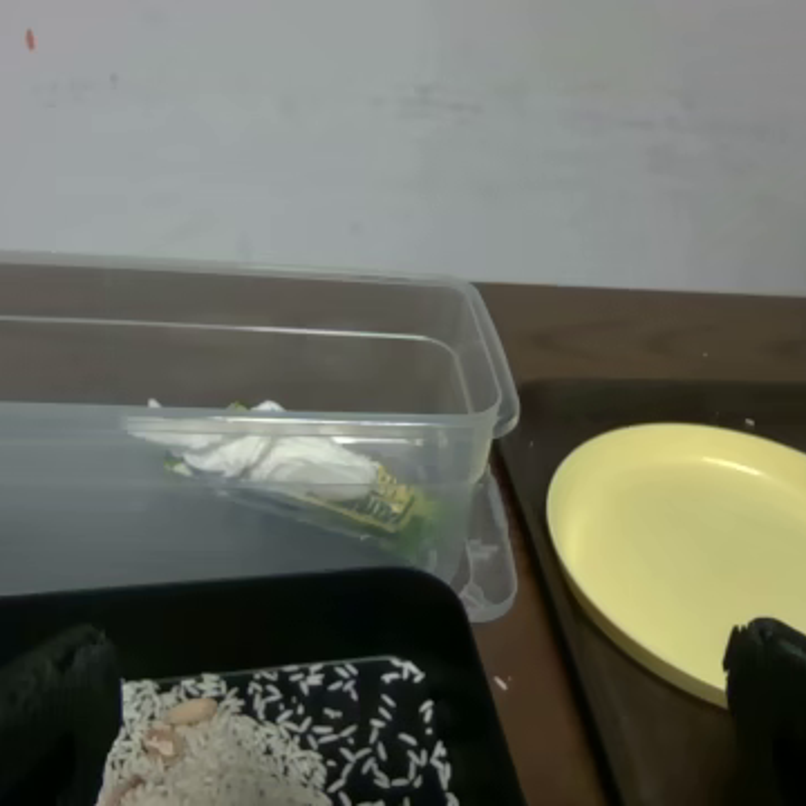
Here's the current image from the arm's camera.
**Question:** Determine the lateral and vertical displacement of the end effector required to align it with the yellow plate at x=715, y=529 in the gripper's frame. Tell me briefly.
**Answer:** The gripper should go 147 millimeters right and 144 millimeters down.

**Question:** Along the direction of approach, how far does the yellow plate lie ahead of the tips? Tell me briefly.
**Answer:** 228 millimeters from the fingertips.

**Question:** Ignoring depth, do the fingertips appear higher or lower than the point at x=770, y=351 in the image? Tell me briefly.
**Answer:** In the image, the fingertips appear lower than the point at x=770, y=351.

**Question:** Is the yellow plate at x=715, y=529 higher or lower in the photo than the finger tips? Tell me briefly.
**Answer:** The yellow plate at x=715, y=529 is higher in the photo.

